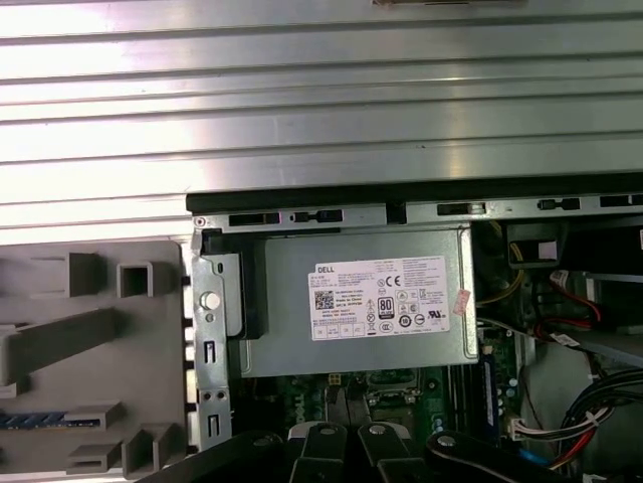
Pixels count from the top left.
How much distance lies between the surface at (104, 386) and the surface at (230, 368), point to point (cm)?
Approximately 22.6 centimeters
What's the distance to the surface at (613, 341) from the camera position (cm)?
Approximately 27.8 centimeters
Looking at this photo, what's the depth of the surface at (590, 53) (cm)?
Approximately 39.1 centimeters
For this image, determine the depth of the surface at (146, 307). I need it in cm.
Approximately 37.0 centimeters
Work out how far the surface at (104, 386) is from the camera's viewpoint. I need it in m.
Approximately 0.366 meters
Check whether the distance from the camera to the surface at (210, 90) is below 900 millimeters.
Yes
